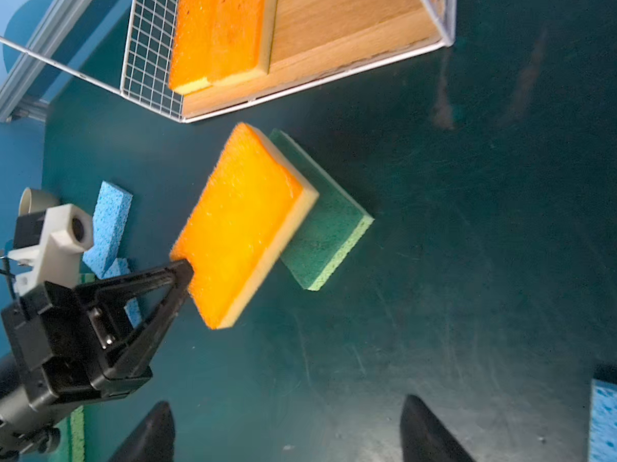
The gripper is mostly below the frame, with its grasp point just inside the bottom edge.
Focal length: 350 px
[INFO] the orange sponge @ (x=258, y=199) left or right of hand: left
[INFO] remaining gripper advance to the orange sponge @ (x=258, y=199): 0.132 m
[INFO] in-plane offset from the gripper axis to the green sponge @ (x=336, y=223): 0.041 m right, 0.021 m down
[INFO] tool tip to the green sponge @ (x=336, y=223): 0.170 m
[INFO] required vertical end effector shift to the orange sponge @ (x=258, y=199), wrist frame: 0.008 m up
